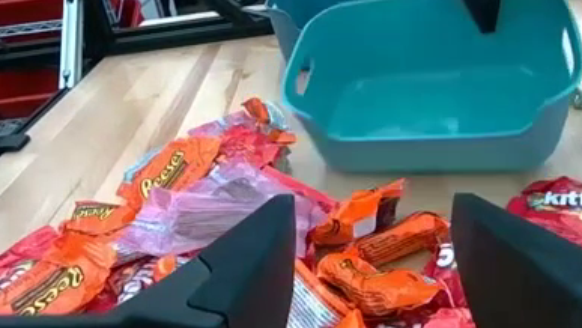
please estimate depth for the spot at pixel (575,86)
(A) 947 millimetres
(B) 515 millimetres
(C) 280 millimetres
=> C
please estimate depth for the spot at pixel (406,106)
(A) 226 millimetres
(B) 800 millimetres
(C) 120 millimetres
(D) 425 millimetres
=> D
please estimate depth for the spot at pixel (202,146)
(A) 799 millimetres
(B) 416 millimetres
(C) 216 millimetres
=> B
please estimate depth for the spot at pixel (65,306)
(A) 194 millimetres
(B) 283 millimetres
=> B
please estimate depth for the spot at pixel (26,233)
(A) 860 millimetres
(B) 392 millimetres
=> B
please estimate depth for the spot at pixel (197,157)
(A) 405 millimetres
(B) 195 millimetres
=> A
